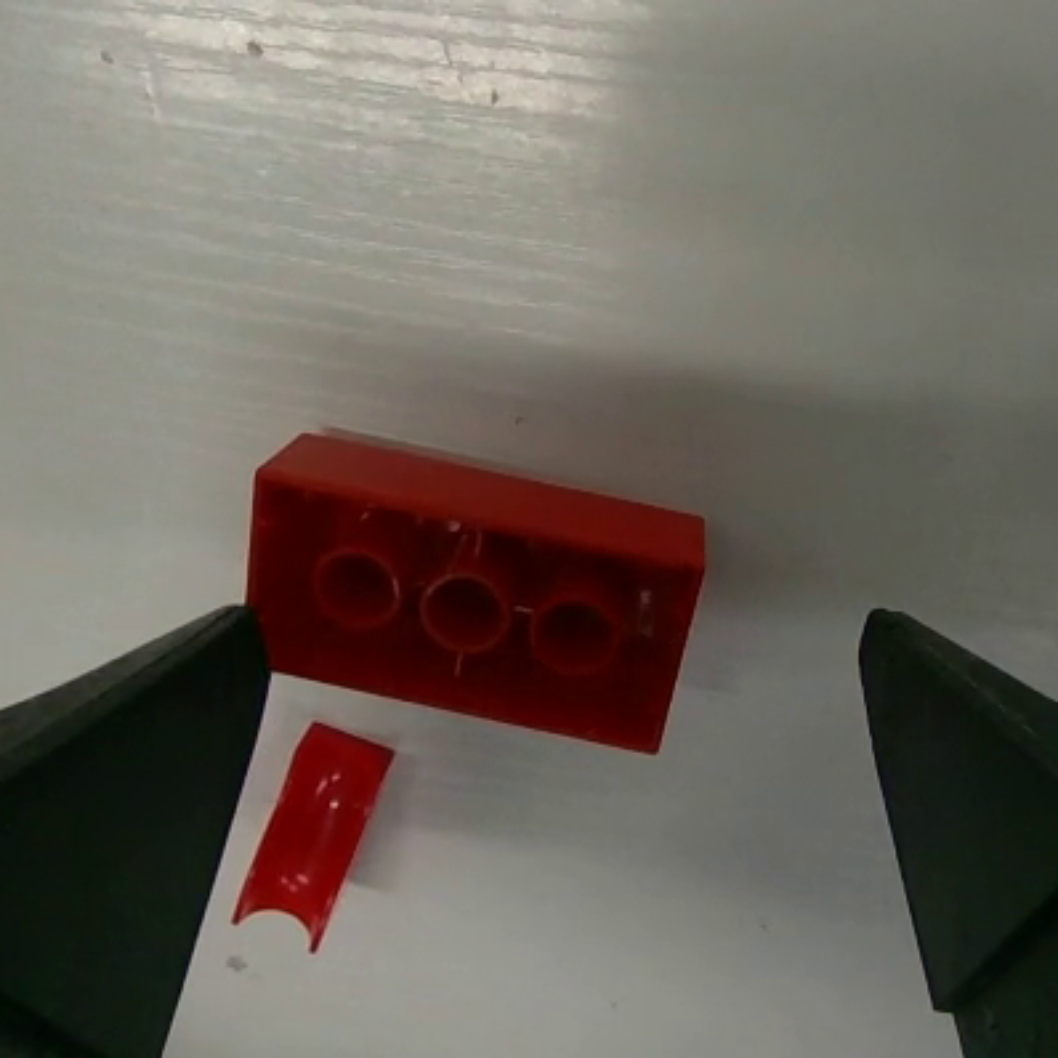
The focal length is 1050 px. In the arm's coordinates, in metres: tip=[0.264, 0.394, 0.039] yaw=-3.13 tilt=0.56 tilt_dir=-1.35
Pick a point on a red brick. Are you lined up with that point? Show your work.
Red brick: pixel (477, 591)
Spot straight below the gripper: (559, 636)
Error right in the image ~ -0.012 m
Error up in the image ~ 0.006 m
Image right, in the arm's axes = (cos(yaw), sin(yaw)) = (cos(-3.13), sin(-3.13)) = (-1.000, -0.012)
Image up, in the arm's axes = (-sin(yaw), cos(yaw)) = (0.012, -1.000)
Move = error right * image right + error up * image up = -0.012 * (-1.000, -0.012) + 0.006 * (0.012, -1.000) = (0.012, -0.006) m
Goal = tip + move = (0.264, 0.394) + (0.012, -0.006) = (0.276, 0.388) m
Distance to move = sqrt(0.012**2 + (-0.006)**2) = 0.013 m
Lined up (within 0.02 m)? 0.013 < 0.02, so yes
